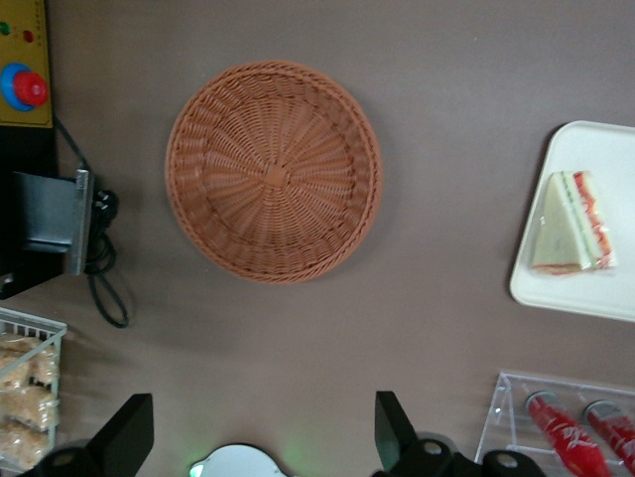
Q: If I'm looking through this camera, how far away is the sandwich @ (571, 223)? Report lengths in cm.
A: Roughly 48.5 cm.
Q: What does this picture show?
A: It shows a table seen from above with a round wicker basket, a wrapped sandwich on a white tray, red cans in a clear holder, packaged food in a white basket, and part of a robot gripper.
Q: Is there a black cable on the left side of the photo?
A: Yes, there is.
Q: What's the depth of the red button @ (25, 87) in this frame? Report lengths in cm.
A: Roughly 48.7 cm.
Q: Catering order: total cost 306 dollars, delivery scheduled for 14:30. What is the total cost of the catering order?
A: The total cost is 306 dollars.
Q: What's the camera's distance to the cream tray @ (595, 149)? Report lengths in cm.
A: Roughly 52.0 cm.
